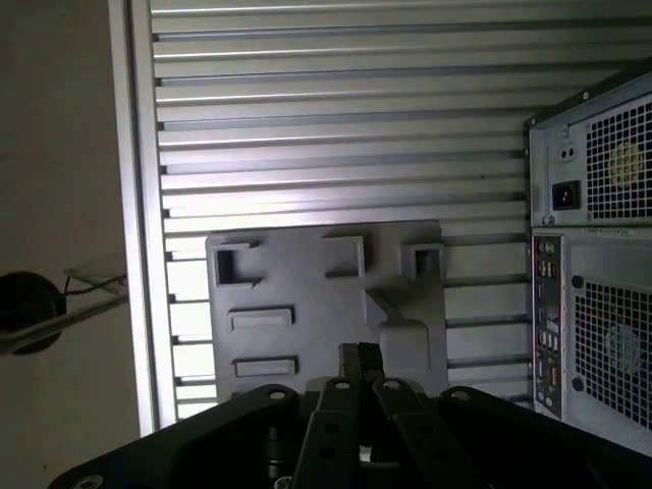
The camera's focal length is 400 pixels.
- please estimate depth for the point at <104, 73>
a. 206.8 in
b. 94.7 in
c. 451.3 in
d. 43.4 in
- d
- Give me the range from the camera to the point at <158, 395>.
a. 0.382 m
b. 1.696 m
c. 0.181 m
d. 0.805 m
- a
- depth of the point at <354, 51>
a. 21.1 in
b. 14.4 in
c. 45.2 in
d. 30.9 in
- b
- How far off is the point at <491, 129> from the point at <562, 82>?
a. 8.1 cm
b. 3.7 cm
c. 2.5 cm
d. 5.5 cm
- a
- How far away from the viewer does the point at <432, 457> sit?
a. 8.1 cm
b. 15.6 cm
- a
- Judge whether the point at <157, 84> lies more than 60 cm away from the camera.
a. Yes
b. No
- b
